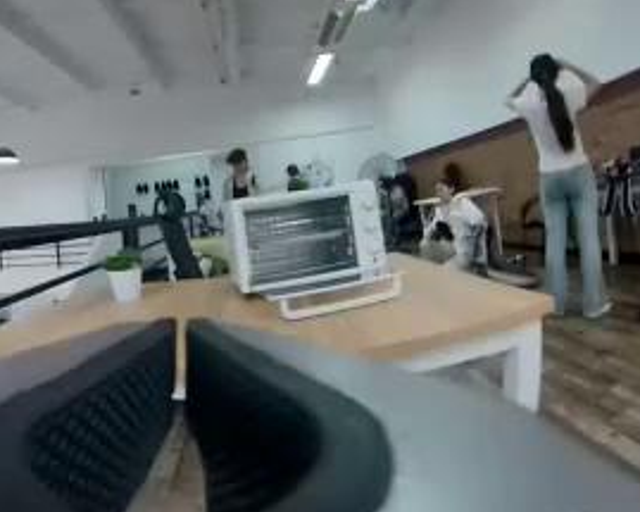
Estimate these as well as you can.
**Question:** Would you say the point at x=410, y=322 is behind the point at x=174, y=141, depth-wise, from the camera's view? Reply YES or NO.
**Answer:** NO

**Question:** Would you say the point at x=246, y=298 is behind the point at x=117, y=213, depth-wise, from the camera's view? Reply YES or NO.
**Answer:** NO

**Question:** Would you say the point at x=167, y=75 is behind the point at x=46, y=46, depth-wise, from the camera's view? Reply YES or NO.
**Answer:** YES

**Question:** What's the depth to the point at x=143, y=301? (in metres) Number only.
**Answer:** 1.05

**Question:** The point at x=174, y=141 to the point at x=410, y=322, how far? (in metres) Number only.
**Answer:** 5.97

